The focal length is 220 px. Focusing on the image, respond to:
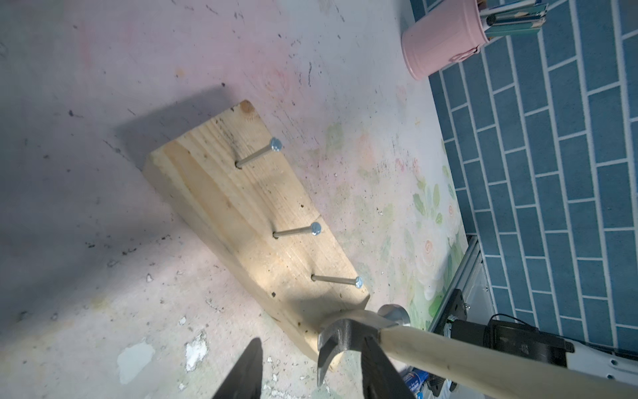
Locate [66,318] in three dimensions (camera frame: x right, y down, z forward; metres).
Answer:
(-0.134, 0.053, 0.121)

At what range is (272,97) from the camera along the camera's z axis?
0.220 meters

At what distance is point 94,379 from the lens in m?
0.126

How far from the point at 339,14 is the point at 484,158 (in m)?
0.467

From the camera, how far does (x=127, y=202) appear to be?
14.2 cm

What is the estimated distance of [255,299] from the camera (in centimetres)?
18.7

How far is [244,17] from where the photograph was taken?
207mm

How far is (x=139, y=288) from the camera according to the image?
142mm

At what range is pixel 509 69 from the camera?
1.504ft

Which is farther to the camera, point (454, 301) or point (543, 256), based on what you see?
point (543, 256)

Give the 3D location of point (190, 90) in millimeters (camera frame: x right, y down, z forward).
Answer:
(-93, -88, 171)

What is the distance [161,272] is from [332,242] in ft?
0.424

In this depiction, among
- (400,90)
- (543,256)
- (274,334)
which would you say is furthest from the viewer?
(543,256)

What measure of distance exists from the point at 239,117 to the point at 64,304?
140mm

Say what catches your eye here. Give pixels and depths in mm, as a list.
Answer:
- wood block (241, 214): 148 mm
- hammer (349, 330): 170 mm
- bench (103, 241): 133 mm

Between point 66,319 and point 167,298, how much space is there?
4.7 cm

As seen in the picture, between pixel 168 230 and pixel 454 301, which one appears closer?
pixel 168 230

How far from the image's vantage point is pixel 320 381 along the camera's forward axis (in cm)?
16.8
